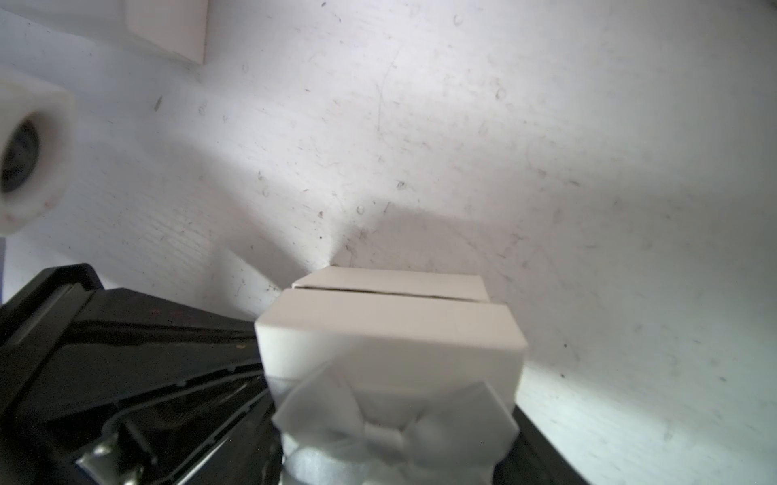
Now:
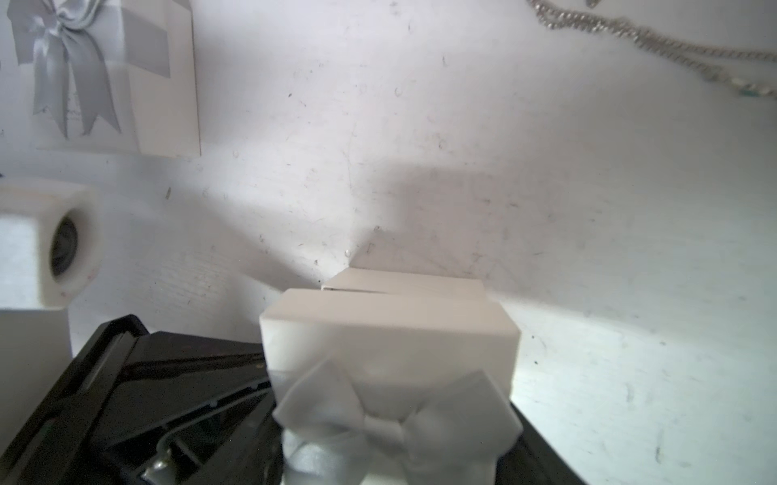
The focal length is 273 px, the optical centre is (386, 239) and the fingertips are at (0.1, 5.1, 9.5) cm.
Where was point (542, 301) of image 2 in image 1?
[584, 304]
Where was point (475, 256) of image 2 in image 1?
[514, 238]
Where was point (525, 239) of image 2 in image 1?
[580, 226]
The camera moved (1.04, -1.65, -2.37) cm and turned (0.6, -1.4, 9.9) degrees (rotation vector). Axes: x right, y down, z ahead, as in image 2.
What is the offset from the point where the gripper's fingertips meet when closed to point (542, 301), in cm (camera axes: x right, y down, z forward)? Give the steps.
In image 1: (584, 304)
Lens distortion: small
Without the rotation = (584, 304) rotated by (-0.6, 1.4, -9.9) degrees = (603, 272)
Shift in x = 603 - 542 = 61 px
Pixels from centre = 603 - 386 = 217 px
Depth = (focal length · move right - pixels from centre · move ahead) / shift = (273 · 1.04 - 217 · (-2.37)) / 61 = (283.92 - (-514.29)) / 61 = 798.21 / 61 = 13.1 cm
Right of the camera ≈ 7.5 cm
Down from the camera ≈ 2.8 cm
From the fingertips = (right, down, depth) - fingertips = (7.5, 2.8, 13.1) - (0.1, 5.1, 9.5) = (7.4, -2.3, 3.6) cm
Between the fingers? no
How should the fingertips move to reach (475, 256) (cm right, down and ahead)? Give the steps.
In image 1: (514, 238)
Lens distortion: small
Without the rotation = (514, 238) rotated by (-0.6, 1.4, -9.9) degrees = (520, 218)
Shift in x = 520 - 475 = 45 px
Pixels from centre = 520 - 386 = 134 px
Depth = (focal length · move right - pixels from centre · move ahead) / shift = (273 · 1.04 - 134 · (-2.37)) / 45 = (283.92 - (-317.58)) / 45 = 601.5 / 45 = 13.4 cm
Right of the camera = (x - centre x) · depth / focal length = (475 - 386) · 13.4 / 273 = 4.4 cm
Down from the camera = (y - centre y) · depth / focal length = (256 - 239) · 13.4 / 273 = 0.8 cm
From the fingertips = (right, down, depth) - fingertips = (4.4, 0.8, 13.4) - (0.1, 5.1, 9.5) = (4.3, -4.3, 3.9) cm
Between the fingers? no
